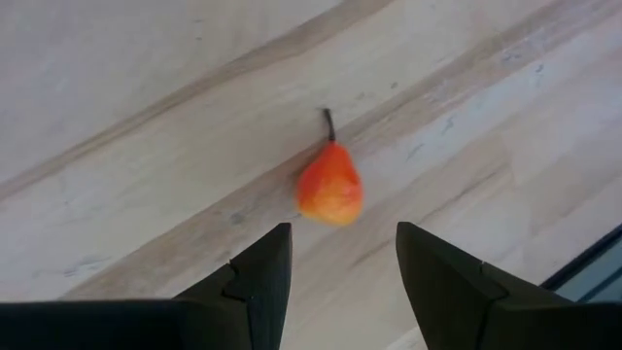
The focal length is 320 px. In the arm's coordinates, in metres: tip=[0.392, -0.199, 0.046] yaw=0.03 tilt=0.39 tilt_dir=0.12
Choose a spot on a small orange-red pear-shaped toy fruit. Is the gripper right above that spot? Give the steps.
Small orange-red pear-shaped toy fruit: pixel (330, 187)
Spot straight below the gripper: (320, 211)
Offset right in the picture ≈ 0.004 m
Offset up in the picture ≈ 0.010 m
Picture right, in the arm's axes = (cos(yaw), sin(yaw)) = (cos(0.03), sin(0.03)) = (1.000, 0.030)
Picture up, in the arm's axes = (-sin(yaw), cos(yaw)) = (-0.030, 1.000)
Move = offset right × picture right + offset up × picture up = 0.004 × (1.000, 0.030) + 0.010 × (-0.030, 1.000) = (0.004, 0.010) m
Target = tip + move = (0.392, -0.199) + (0.004, 0.010) = (0.396, -0.189) m
Length of the move = √(0.004² + 0.010²) = 0.011 m
Lined up (within 0.02 m)? 0.011 < 0.02, so yes
